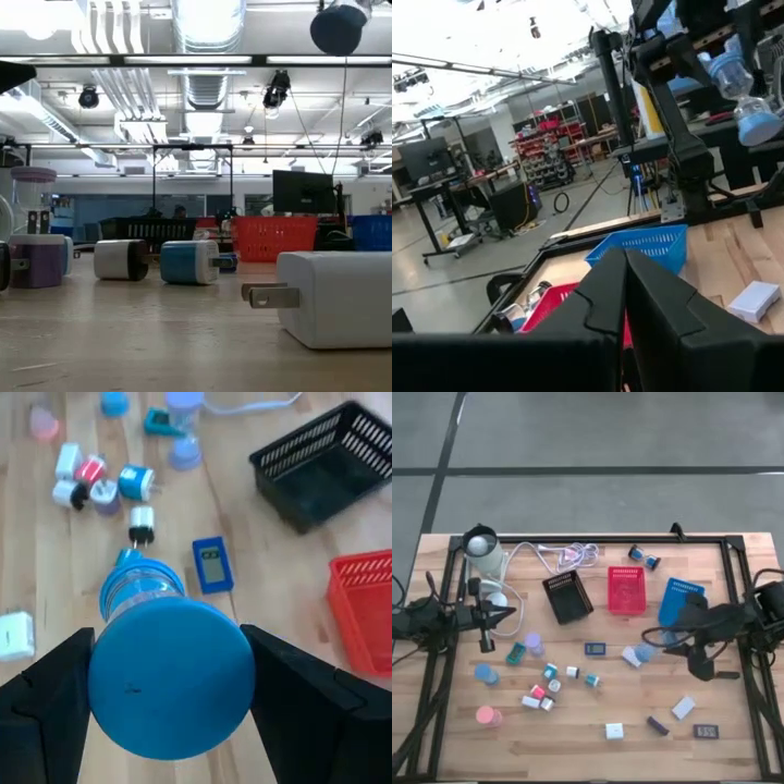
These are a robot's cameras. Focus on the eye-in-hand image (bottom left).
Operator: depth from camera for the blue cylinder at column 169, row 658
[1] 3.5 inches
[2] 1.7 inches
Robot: 1
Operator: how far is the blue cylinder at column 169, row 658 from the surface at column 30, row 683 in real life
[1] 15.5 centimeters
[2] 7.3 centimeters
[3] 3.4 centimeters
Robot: 3
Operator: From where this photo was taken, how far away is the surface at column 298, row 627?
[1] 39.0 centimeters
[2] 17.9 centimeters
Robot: 1
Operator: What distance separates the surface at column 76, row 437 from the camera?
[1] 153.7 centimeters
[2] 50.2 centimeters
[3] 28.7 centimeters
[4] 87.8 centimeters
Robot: 2
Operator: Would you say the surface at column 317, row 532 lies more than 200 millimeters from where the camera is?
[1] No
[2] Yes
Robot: 2
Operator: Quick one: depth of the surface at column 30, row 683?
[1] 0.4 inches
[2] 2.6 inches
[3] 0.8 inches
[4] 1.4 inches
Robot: 2
